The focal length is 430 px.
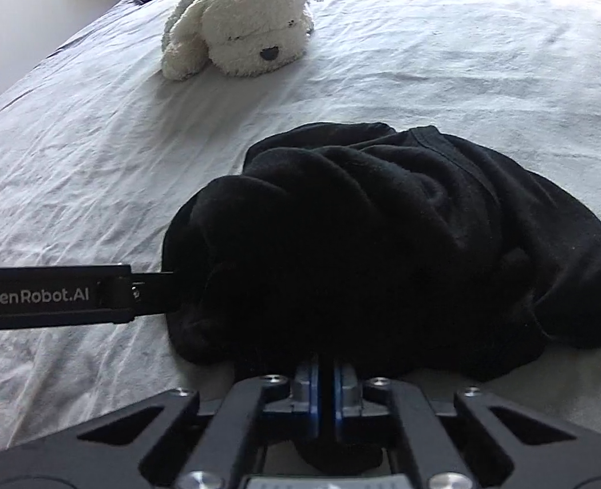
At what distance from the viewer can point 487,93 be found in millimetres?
325

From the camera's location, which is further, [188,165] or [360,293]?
[188,165]

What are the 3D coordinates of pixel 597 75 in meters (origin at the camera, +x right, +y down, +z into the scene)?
(0.279, -0.165, 0.310)

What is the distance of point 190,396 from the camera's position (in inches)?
3.49

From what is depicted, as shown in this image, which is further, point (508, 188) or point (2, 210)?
point (2, 210)

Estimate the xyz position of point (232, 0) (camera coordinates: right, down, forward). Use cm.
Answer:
(-7.6, -26.1, 40.0)

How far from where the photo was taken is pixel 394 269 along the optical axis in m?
0.162

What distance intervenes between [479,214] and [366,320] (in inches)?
2.66

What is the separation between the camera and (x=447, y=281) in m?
0.161

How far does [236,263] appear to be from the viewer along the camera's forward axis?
0.155 meters

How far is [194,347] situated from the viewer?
20.9 centimetres

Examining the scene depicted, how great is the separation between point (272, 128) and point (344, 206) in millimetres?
225

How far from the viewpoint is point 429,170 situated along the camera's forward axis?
189 millimetres

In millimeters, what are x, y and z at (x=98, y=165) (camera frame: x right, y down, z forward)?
(-211, -83, 405)

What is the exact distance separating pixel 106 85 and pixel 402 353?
0.634 metres

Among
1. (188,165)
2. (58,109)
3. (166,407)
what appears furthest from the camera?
(58,109)

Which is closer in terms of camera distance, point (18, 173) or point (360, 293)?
point (360, 293)

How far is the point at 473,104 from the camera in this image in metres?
0.316

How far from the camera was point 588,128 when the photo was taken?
0.266m

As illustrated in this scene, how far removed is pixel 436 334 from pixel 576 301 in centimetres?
6.6

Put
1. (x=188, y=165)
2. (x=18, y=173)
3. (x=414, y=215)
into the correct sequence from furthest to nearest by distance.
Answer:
1. (x=18, y=173)
2. (x=188, y=165)
3. (x=414, y=215)

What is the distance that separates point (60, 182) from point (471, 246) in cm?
41.3

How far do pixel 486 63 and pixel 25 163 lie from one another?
0.577 meters
